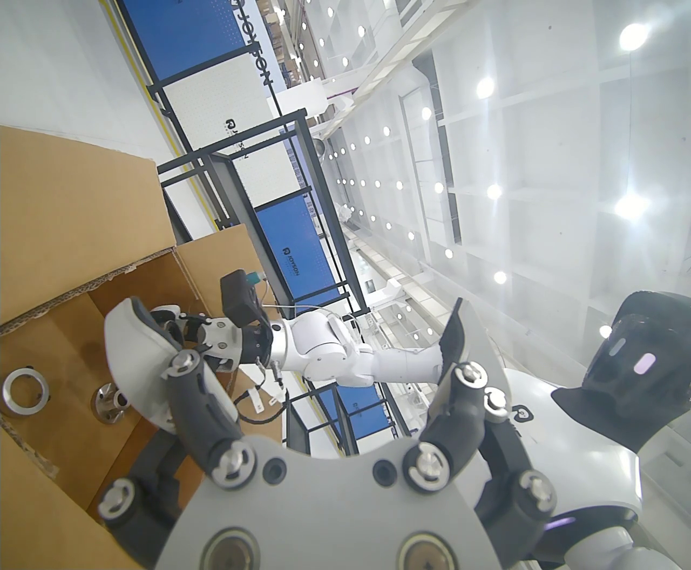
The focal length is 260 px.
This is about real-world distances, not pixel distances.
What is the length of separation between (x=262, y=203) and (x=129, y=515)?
2.999 m

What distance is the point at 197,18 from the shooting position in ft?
7.103

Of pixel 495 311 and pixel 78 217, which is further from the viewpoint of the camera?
pixel 495 311

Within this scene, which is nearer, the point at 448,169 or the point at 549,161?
the point at 549,161

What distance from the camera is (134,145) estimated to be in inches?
70.18

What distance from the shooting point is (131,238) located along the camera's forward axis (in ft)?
0.864

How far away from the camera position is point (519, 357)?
5.266 meters

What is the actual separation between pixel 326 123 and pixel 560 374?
7.993 m

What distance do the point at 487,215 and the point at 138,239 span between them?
5.826 m

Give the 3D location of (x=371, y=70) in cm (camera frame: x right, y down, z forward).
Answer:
(87.7, -468.3, 532.7)

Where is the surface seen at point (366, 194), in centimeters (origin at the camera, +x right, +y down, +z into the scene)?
(112.6, -292.3, 792.0)

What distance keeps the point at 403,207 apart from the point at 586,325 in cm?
464.0

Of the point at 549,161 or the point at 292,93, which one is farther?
the point at 292,93

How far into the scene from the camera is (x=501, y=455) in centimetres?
7.3

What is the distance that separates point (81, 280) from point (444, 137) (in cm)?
628.6

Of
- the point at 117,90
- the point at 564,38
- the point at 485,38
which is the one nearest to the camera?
the point at 117,90

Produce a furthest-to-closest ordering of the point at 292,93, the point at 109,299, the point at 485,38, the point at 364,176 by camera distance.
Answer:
1. the point at 364,176
2. the point at 292,93
3. the point at 485,38
4. the point at 109,299

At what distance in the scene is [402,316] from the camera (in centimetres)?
712.3

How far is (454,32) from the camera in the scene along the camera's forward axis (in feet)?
12.912

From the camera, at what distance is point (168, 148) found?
2325 mm

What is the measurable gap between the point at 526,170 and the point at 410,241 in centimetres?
348.7

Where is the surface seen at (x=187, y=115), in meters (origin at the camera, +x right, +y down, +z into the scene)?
(-1.414, -1.723, 2.453)

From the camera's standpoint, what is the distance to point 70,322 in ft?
1.068
